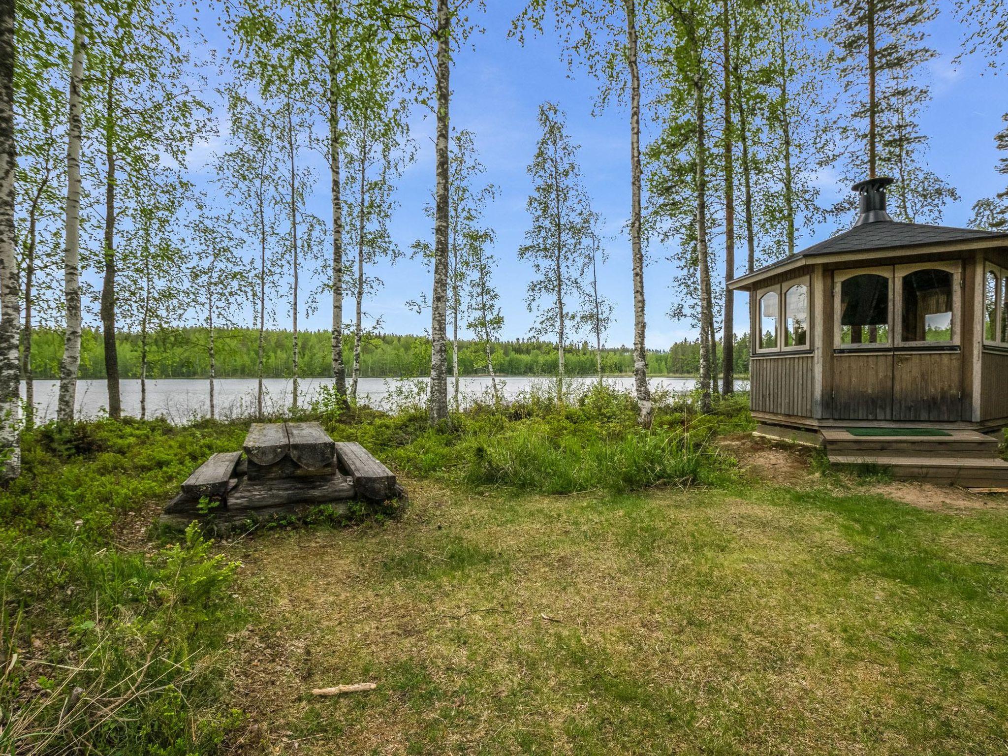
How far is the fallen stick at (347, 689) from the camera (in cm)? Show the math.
Opposite edges: (311, 693), (377, 685)
Physical span ≈ 29.0 cm
Span in the image = √((377 − 311)² + (693 − 685)²) = 66 px
Focal length ≈ 440 px
Distance from the camera = focal length × physical span ÷ span in the image = 440 × 29.0 ÷ 66 = 193.3 cm
